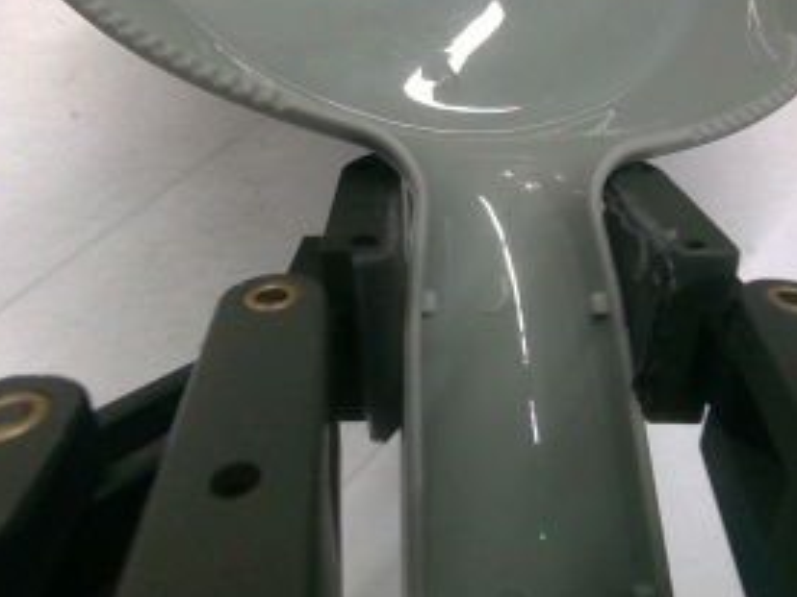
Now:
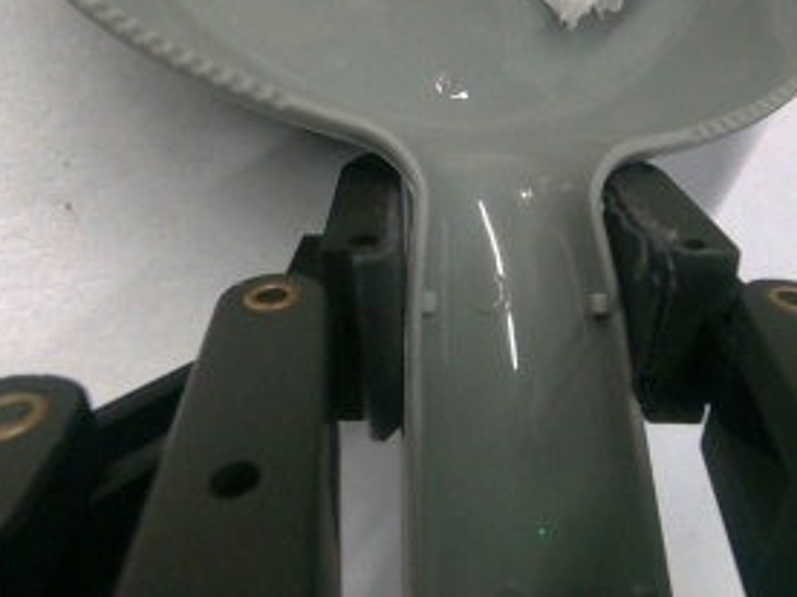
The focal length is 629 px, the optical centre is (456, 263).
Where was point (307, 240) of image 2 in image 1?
on the gripper
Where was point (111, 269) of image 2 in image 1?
hidden
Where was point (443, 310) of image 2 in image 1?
moved
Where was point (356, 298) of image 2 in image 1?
on the gripper
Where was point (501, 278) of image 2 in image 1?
moved
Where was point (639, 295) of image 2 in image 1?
on the gripper
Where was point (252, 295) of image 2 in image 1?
on the gripper
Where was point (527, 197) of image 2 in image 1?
moved
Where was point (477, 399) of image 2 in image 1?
moved
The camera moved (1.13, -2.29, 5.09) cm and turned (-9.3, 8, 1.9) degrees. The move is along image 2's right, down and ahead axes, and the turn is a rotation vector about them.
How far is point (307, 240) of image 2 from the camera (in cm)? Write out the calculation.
Match in image 1: it moves with the camera, so can't triangulate
Depth by eye ≈ 9.5 cm
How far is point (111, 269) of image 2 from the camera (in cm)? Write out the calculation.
Match in image 1: hidden, so can't triangulate
Depth by eye ≈ 11.1 cm
